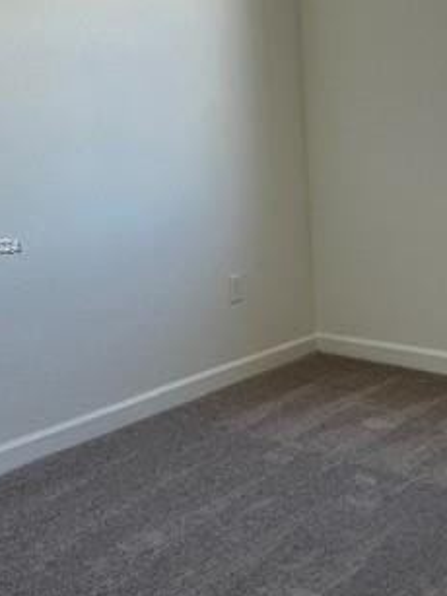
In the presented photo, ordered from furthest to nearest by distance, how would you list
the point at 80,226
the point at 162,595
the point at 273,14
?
the point at 273,14 > the point at 80,226 > the point at 162,595

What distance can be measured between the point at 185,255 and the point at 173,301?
21 cm

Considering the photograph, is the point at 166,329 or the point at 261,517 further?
the point at 166,329

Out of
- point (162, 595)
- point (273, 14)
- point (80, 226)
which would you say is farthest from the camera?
point (273, 14)

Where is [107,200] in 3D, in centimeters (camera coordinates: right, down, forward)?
(-45, -38, 348)

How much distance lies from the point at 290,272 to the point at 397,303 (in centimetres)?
54

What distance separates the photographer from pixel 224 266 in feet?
13.1

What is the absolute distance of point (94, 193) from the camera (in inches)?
135

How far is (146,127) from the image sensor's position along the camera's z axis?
3.58 meters

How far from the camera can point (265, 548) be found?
2.57 m

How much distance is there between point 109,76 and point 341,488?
177 cm

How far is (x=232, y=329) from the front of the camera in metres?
4.06

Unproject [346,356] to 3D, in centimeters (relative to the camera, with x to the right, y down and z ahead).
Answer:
(61, 28, 434)

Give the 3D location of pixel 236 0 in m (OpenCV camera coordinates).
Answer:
(0.06, -1.33, 3.88)

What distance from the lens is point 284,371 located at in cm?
419

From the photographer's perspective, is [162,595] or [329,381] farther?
[329,381]

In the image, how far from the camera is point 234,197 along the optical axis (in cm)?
399

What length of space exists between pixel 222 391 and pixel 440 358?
1.00 metres

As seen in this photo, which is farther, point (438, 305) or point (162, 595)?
point (438, 305)

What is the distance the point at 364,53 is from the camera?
3.95 meters

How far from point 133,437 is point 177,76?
1.49 meters

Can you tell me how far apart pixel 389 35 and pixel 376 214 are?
0.82 meters

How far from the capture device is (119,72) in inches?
136
